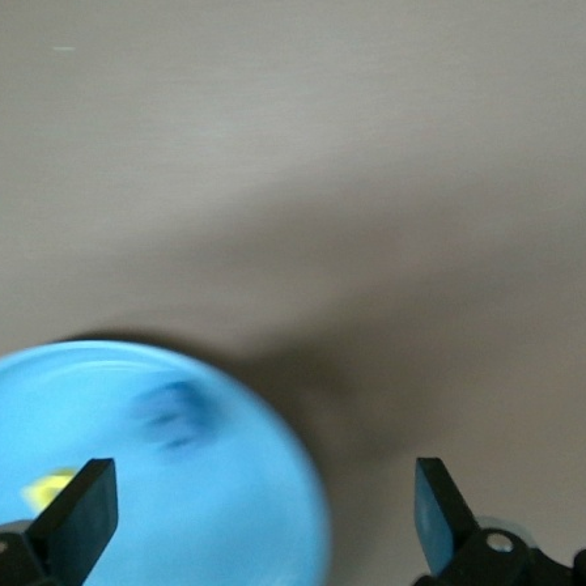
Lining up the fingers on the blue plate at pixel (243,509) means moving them 0.7 inches to the left and 2.4 inches down.
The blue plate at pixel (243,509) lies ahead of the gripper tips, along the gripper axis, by 3.3 inches.
